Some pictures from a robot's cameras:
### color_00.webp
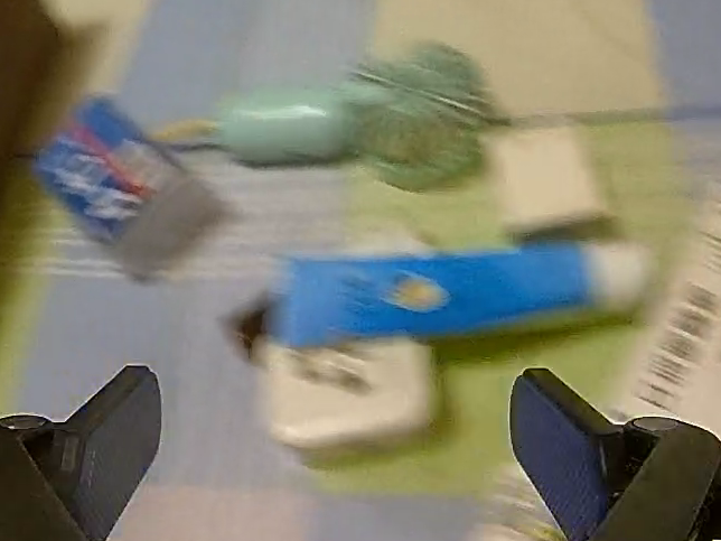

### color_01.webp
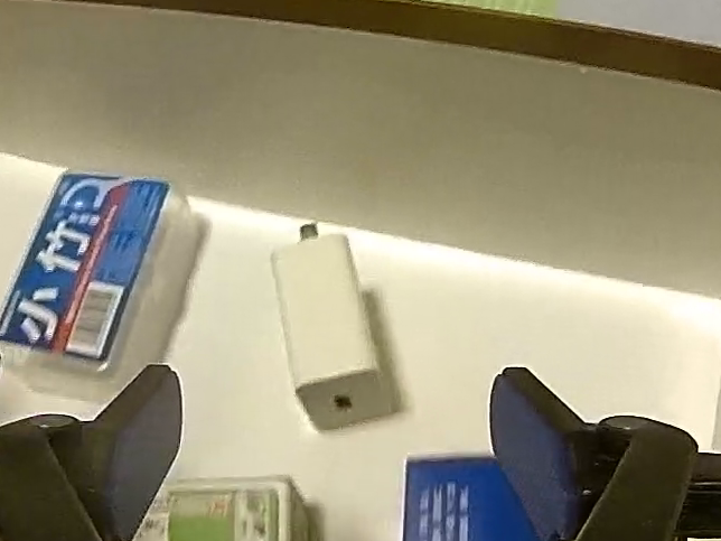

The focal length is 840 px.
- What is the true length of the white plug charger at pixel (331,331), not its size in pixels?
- 6.3 centimetres
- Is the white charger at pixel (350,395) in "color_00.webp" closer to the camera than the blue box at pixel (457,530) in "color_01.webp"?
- no
